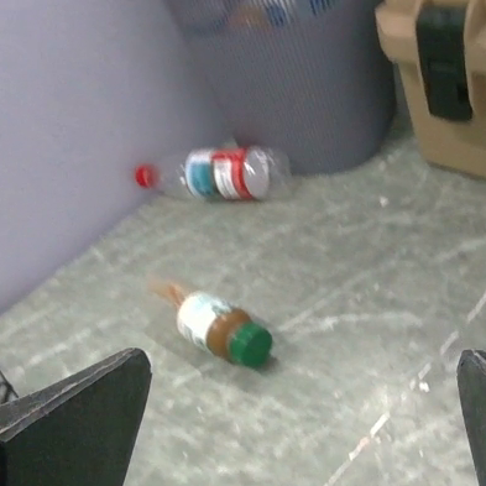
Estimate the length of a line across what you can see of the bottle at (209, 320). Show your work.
Physical span ≈ 4.8 cm
Opposite edges: (197, 345), (220, 299)
Span in pixels = √((220 − 197)² + (345 − 299)²) = 51 px
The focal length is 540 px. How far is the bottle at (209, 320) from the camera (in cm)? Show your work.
Distance from the camera = focal length × physical span ÷ span in pixels = 540 × 4.8 ÷ 51 = 50.8 cm
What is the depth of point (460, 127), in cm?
56.7
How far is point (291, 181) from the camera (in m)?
0.710
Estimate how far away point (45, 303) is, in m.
0.679
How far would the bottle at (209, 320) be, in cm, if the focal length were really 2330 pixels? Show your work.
Distance from the camera = focal length × physical span ÷ span in pixels = 2330 × 4.8 ÷ 51 = 219.3 cm
